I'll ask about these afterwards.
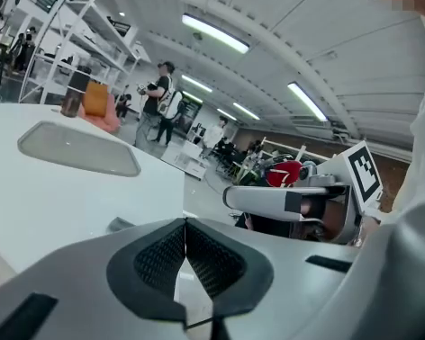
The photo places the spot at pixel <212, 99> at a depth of 452 centimeters.
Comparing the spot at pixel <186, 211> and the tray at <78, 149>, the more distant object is the spot at pixel <186, 211>.
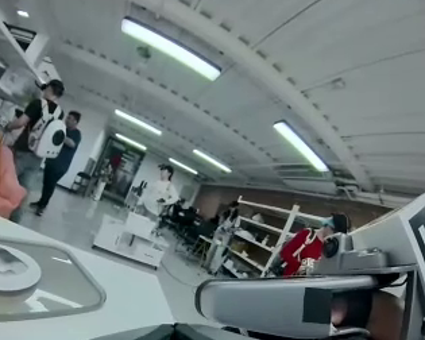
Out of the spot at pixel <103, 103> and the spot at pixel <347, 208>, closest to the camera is the spot at pixel <347, 208>.
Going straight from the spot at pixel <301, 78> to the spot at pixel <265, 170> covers 285 centimeters.
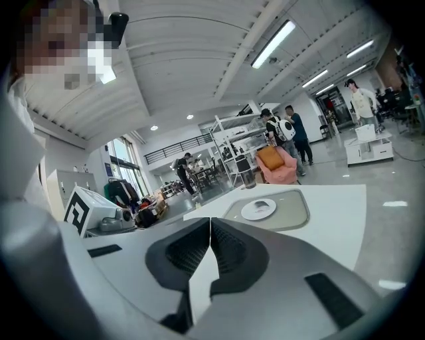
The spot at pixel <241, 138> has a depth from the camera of 264 centimeters.
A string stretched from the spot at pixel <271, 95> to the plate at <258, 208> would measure 494 centimeters.
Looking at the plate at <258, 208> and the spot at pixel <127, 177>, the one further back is the spot at pixel <127, 177>.
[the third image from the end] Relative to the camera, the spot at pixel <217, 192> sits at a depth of 289 centimeters.
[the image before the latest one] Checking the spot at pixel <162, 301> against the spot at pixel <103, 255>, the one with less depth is the spot at pixel <162, 301>.
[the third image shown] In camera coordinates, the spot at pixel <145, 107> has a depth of 169 centimeters.
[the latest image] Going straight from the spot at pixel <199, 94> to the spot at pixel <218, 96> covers 54 centimeters.
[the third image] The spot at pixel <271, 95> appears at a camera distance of 330 centimeters.
